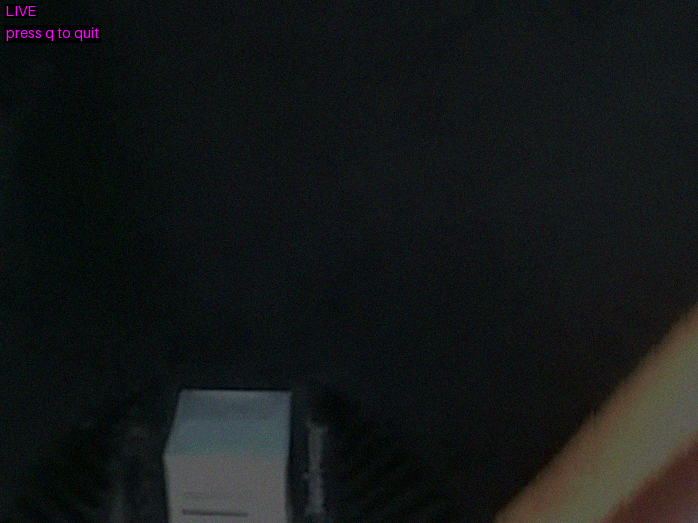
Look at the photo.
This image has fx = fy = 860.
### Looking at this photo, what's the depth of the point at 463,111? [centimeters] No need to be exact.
11

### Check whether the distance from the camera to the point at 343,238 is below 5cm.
No.

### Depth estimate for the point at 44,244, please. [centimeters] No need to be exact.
12

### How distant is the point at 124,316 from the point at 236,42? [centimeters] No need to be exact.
4

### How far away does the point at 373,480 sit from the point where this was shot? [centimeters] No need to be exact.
11

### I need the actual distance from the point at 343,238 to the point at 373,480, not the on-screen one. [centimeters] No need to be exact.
3

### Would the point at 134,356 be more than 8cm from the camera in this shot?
Yes.

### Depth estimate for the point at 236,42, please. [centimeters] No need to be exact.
11

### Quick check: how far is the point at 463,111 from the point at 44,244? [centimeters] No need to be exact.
6

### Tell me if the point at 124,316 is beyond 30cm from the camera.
No.

